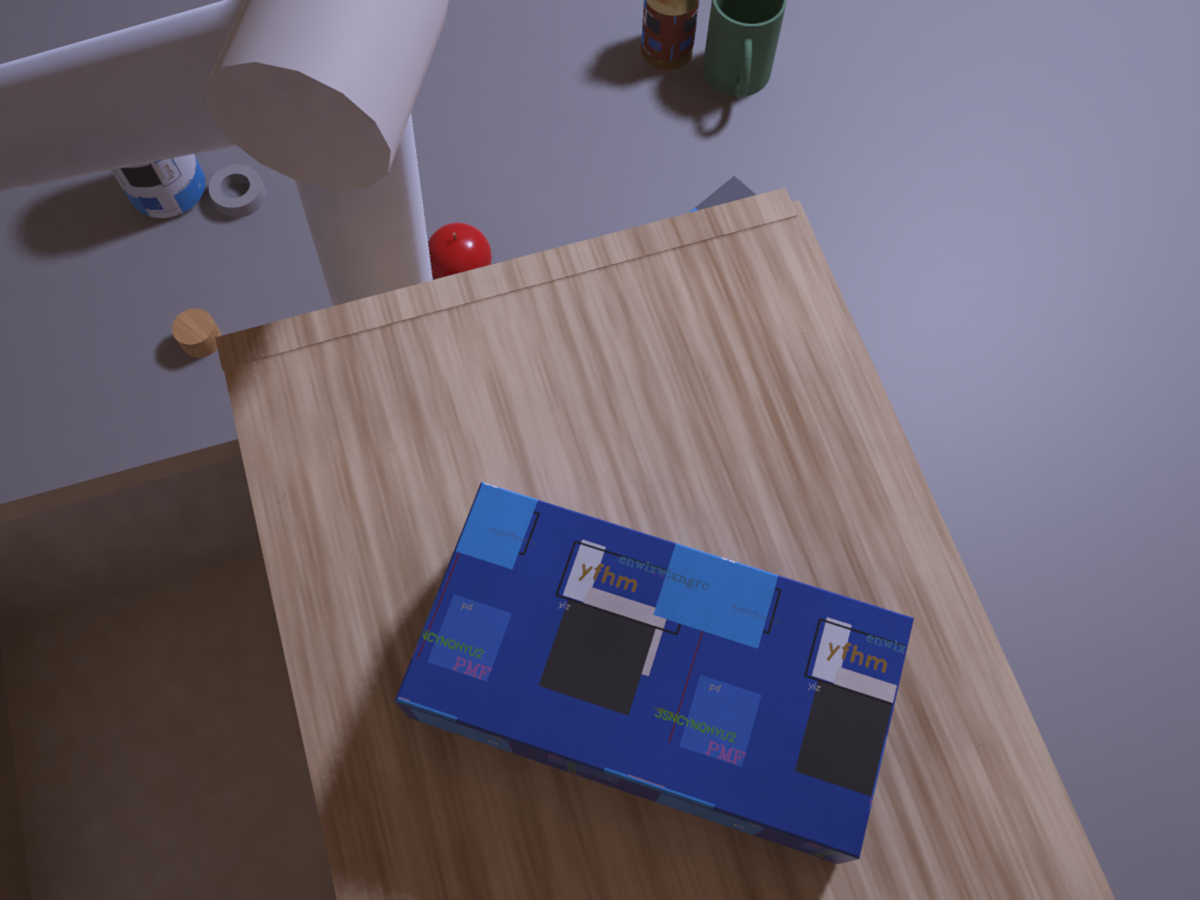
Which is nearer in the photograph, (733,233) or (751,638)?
(751,638)

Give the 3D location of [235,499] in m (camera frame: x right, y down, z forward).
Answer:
(-0.165, 0.022, 0.519)

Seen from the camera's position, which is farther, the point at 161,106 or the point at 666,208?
the point at 666,208

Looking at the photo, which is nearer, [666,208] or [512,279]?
[512,279]

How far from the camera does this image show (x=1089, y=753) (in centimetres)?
104.5

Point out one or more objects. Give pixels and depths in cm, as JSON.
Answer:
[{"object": "mug", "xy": [742, 45], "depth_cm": 124.6}, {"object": "box", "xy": [661, 672], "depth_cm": 37.2}]

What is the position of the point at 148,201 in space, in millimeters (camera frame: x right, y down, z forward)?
(-477, -263, 1216)

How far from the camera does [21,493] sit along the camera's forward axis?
3.700ft

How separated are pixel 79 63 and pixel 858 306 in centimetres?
89.7

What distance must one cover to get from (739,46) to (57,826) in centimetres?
102.3

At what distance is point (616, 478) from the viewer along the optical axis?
1.423 feet

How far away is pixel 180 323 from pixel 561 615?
910 mm

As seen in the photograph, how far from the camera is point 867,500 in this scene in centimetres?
43.2

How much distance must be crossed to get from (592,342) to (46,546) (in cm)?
25.8

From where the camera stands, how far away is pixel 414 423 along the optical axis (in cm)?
44.1

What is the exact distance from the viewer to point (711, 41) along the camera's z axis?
1.273 m

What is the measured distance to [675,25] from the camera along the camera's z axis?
4.168ft

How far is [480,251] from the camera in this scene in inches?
46.33
